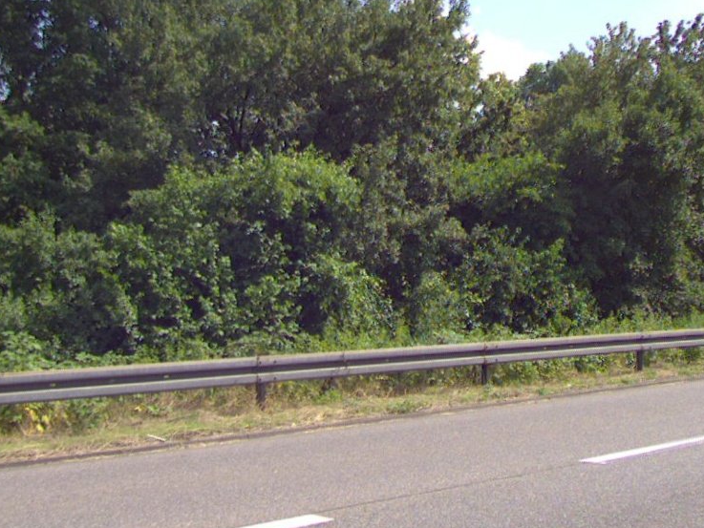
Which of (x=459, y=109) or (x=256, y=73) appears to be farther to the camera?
(x=459, y=109)

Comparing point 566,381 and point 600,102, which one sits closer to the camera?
point 566,381

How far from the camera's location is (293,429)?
10.8m

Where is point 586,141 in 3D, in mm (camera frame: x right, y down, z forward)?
(5183, -2615, 21529)

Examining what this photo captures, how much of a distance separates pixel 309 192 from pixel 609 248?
779cm

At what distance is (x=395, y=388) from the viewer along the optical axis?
1392 centimetres

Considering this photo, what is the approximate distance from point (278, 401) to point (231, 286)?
4.74m

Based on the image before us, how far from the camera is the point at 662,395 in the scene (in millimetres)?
13637

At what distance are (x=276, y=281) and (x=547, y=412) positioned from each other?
5591mm

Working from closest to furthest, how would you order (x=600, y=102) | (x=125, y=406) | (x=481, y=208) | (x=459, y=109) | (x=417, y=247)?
(x=125, y=406) → (x=417, y=247) → (x=481, y=208) → (x=600, y=102) → (x=459, y=109)

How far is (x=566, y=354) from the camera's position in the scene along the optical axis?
15008 millimetres

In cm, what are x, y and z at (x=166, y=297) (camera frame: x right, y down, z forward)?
(-290, 50, 1464)

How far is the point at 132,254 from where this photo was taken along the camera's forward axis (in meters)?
14.4

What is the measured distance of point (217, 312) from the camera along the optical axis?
15158 millimetres

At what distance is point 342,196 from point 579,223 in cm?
691

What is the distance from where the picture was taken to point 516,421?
11.2 metres

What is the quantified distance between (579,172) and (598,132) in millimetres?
1079

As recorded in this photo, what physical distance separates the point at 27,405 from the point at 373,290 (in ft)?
28.2

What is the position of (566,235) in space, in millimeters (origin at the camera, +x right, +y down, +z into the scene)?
(4672, -589, 21117)

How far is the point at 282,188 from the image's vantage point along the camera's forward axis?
16.3 m

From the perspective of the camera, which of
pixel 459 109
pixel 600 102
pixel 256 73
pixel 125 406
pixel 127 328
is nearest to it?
pixel 125 406

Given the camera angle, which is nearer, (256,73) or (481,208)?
(256,73)

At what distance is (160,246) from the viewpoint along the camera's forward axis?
1494 cm
